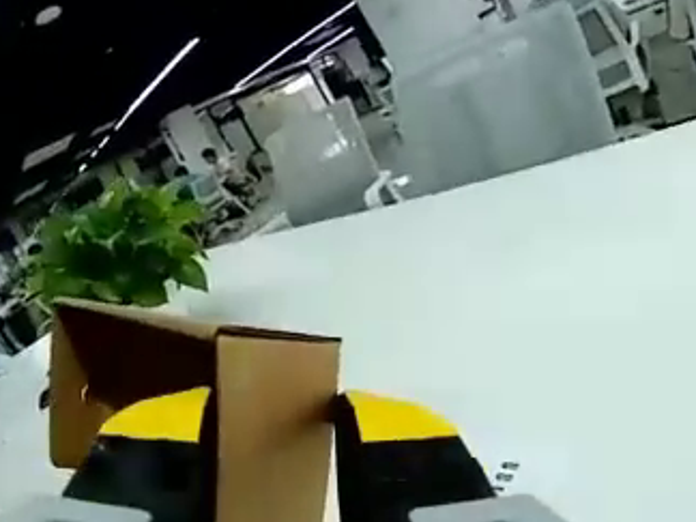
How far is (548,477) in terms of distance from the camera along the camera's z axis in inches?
10.44

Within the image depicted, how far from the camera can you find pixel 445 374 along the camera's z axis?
1.408 ft

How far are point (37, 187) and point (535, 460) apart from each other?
5409mm

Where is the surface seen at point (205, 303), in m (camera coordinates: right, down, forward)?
(-0.329, 0.106, 1.023)

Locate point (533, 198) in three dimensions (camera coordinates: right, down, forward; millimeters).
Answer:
(296, -87, 670)

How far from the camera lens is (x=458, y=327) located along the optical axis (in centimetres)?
48.9

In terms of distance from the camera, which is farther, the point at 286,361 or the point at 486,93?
the point at 486,93

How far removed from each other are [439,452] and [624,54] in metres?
2.35

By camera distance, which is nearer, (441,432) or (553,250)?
(441,432)

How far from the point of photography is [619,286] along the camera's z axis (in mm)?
392

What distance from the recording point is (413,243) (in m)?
0.77

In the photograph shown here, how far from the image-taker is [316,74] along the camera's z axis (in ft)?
15.05

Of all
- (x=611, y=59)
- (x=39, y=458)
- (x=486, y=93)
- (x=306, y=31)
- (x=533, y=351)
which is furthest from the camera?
(x=306, y=31)

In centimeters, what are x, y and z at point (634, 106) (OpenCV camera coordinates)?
(144.0, -66.1, 179.6)

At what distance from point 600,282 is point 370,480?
424 mm

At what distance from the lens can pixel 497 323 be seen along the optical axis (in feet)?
1.50

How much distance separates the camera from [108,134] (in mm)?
4514

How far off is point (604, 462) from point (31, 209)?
5492mm

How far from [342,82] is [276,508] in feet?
16.36

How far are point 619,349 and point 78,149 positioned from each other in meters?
5.31

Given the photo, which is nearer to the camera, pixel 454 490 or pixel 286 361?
pixel 454 490

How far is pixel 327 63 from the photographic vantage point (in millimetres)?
4646

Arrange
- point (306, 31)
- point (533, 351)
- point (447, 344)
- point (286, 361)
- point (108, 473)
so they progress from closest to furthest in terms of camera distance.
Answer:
point (108, 473), point (286, 361), point (533, 351), point (447, 344), point (306, 31)
